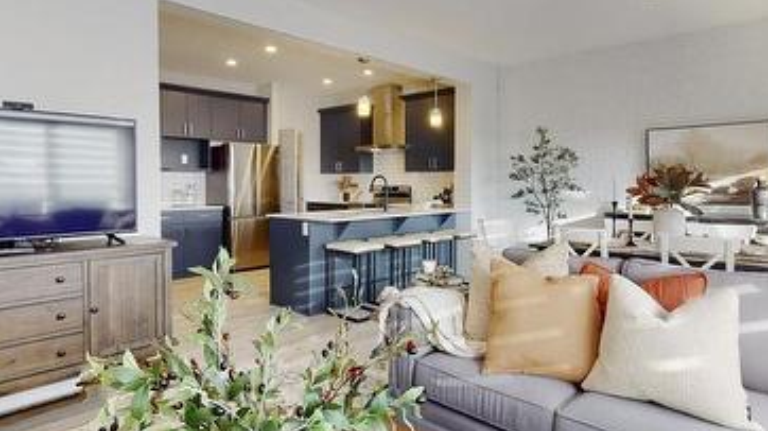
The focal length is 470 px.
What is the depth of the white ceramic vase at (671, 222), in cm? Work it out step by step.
Endpoints: (652, 221), (687, 221)
Physical span ≈ 22.4 cm
Span in the image = 687 − 652 = 35 px
Distance from the camera = focal length × physical span / span in the image = 470 × 22.4 / 35 = 300.8 cm
